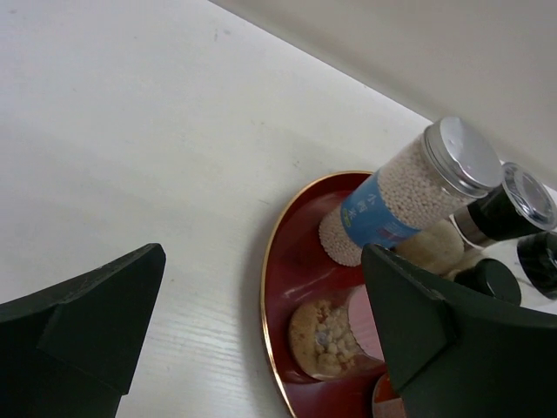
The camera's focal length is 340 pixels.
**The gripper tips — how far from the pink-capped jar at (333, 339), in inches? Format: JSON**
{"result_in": 4.6}

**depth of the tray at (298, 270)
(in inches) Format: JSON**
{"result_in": 11.9}

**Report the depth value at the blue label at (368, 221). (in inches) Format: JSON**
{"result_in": 10.6}

